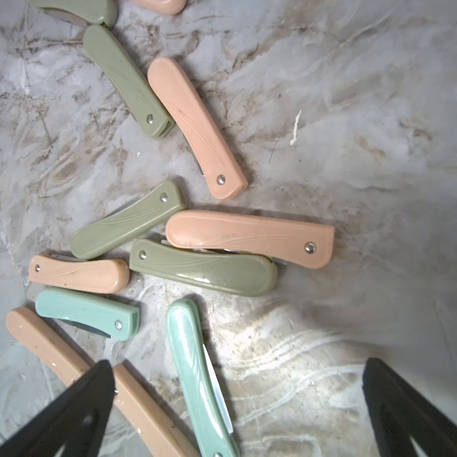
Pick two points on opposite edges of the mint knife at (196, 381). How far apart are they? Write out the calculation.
Physical size ~ 2.2 cm
Opposite edges: (181, 386), (216, 375)
Size in the image = sqrt((216 - 181)**2 + (386 - 375)**2) = 37 px
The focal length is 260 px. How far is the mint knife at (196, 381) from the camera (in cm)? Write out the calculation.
Distance from the camera = focal length * physical size / size in the image = 260 * 2.2 / 37 = 15.5 cm
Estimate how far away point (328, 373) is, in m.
0.13
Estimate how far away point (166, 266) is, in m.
0.16
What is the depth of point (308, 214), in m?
0.14
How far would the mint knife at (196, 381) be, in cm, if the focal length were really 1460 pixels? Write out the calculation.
Distance from the camera = focal length * physical size / size in the image = 1460 * 2.2 / 37 = 86.8 cm
